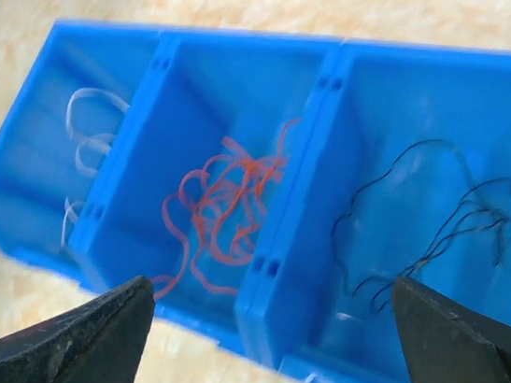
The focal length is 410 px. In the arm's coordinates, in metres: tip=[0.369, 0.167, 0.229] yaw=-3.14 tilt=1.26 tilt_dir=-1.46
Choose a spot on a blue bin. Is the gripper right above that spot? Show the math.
Blue bin: at (467, 114)
Spot straight below the gripper: (354, 339)
Error right in the image ≈ 0.102 m
Error up in the image ≈ 0.152 m
Image right, in the arm's axes = (cos(yaw), sin(yaw)) = (cos(-3.14), sin(-3.14)) = (-1.000, -0.002)
Image up, in the arm's axes = (-sin(yaw), cos(yaw)) = (0.002, -1.000)
Move = error right × image right + error up × image up = 0.102 × (-1.000, -0.002) + 0.152 × (0.002, -1.000) = (-0.102, -0.152) m
New position = tip + move = (0.369, 0.167) + (-0.102, -0.152) = (0.267, 0.015) m
Distance to move = √((-0.102)² + (-0.152)²) = 0.183 m
Lined up (within 0.02 m)? 0.183 ≥ 0.02, so no
